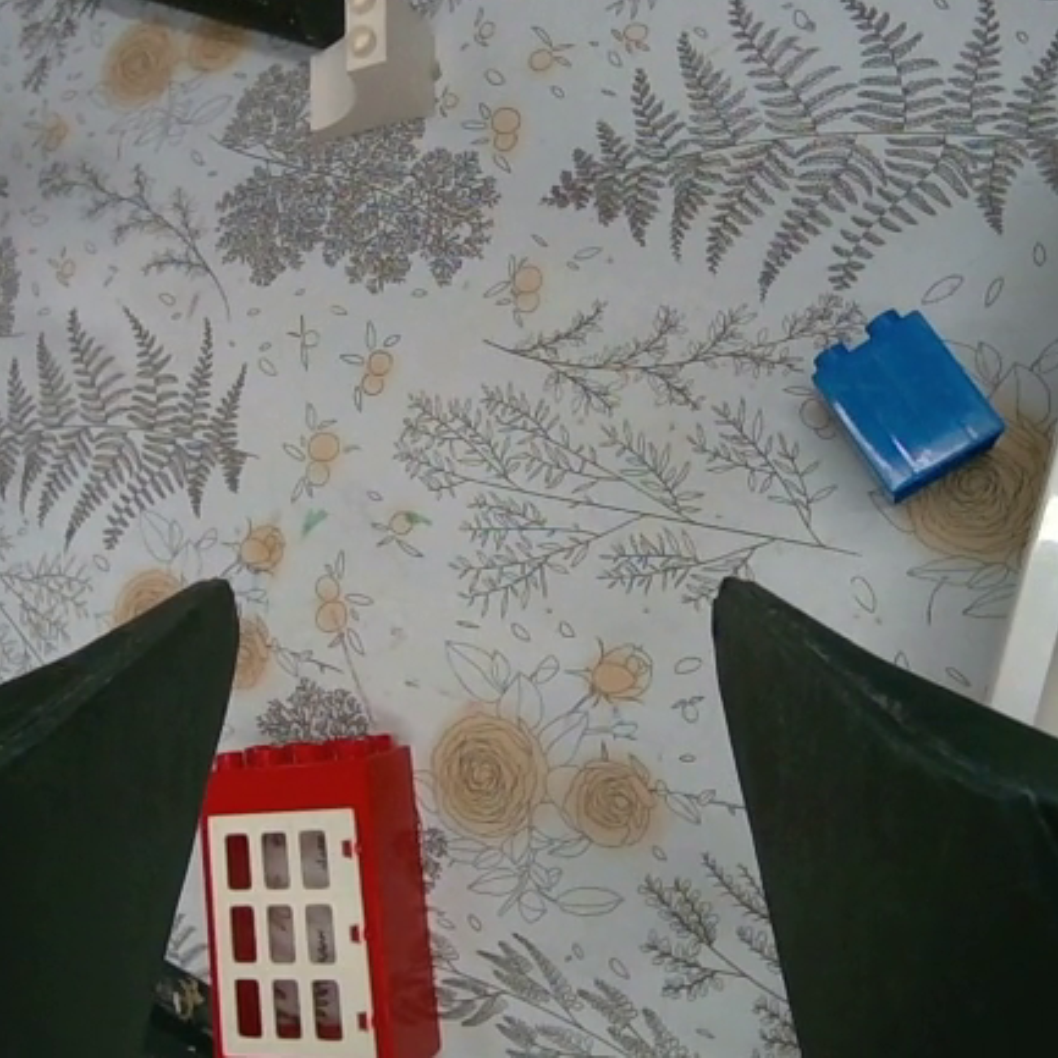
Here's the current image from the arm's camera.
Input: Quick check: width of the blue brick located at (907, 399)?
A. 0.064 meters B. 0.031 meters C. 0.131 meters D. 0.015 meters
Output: B. 0.031 meters
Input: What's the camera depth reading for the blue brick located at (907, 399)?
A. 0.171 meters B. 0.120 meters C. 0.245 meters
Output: C. 0.245 meters
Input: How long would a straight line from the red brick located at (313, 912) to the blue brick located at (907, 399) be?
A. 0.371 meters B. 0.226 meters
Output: B. 0.226 meters
